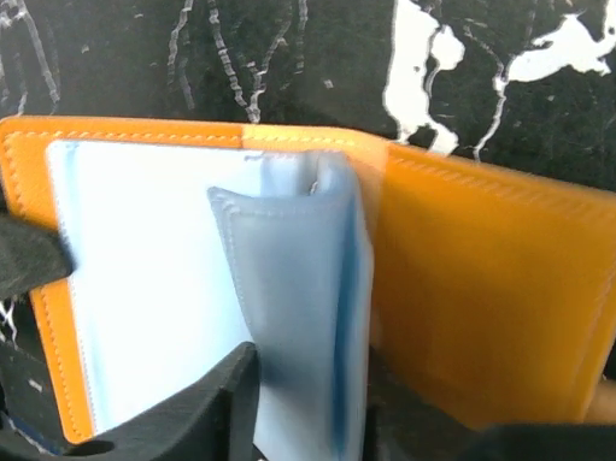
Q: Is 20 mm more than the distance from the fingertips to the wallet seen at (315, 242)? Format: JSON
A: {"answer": false}
